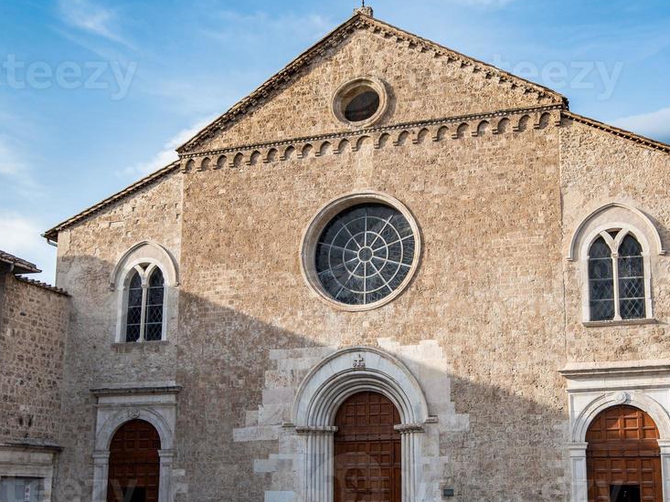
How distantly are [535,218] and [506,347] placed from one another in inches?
117

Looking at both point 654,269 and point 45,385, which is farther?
point 45,385

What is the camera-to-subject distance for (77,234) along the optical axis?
23875 millimetres

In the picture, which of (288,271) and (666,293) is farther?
(288,271)

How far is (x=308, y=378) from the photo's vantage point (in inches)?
804

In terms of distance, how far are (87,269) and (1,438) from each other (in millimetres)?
4877

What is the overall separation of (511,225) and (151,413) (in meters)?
9.73

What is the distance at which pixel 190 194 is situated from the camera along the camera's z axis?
23.0 metres

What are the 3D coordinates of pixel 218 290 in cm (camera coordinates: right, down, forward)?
(-282, 99, 2195)

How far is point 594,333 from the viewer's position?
60.2 feet

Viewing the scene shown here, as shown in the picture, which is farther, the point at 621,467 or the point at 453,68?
the point at 453,68

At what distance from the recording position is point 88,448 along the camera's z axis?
2208 centimetres

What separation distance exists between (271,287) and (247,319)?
3.20ft

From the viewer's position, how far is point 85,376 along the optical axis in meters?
22.6

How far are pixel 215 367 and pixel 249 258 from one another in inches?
110

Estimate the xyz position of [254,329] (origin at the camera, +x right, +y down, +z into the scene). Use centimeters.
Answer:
(-191, 191, 2135)

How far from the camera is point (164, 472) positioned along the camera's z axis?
69.2 feet

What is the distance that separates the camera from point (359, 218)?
71.0 feet

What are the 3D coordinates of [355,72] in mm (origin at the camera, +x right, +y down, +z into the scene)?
(528, -4392, 22180)

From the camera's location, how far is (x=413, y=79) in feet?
70.6

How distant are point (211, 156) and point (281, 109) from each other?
2138 mm
